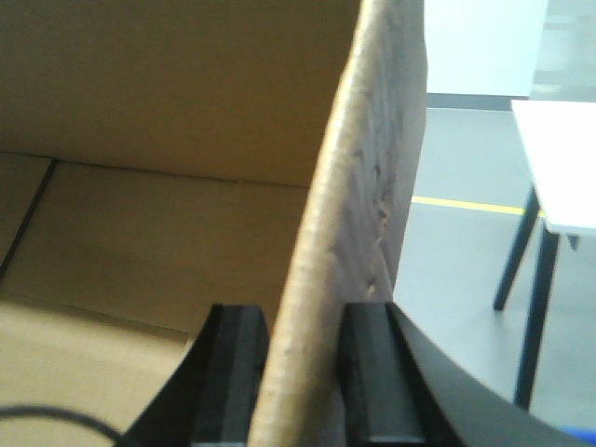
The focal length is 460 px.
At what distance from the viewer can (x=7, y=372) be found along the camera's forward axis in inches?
13.61

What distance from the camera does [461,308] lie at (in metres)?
1.485

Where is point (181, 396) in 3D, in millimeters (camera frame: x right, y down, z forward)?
(-20, 33, 80)

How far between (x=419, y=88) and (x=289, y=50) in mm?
68

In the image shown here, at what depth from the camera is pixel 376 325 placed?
96 mm

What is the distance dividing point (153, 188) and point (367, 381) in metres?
0.343

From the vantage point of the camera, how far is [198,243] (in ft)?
1.182

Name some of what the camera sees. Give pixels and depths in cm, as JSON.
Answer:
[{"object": "white bench", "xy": [559, 158], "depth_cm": 89.9}]

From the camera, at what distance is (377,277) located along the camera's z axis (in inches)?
6.08

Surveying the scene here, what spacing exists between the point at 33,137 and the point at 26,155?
0.226 feet

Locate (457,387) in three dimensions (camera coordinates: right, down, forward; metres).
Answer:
(0.026, 0.029, 0.074)

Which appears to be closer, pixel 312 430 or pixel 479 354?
pixel 312 430

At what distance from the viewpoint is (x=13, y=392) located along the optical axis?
13.22 inches

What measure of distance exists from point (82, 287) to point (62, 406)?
0.292 feet

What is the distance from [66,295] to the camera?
14.58 inches

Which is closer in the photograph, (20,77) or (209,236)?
(20,77)

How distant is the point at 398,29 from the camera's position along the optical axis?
0.135 metres
